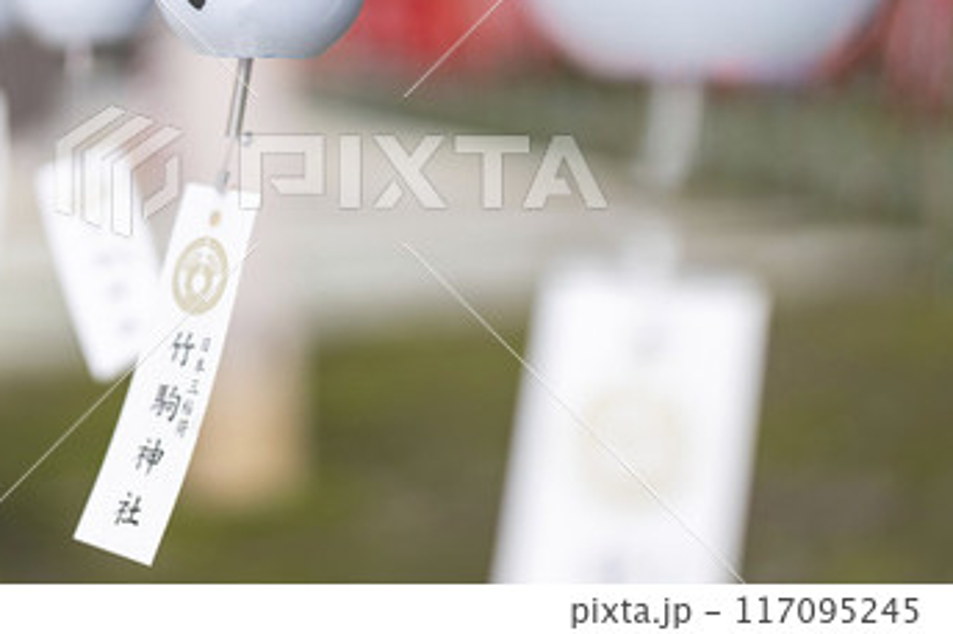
Prompt: What does the white paper strip seen at column 173, row 377 measure across?
Response: I'd estimate 3 centimeters.

Prompt: What is the longest dimension of the white paper strip seen at column 173, row 377?
Response: That's around 14 centimeters.

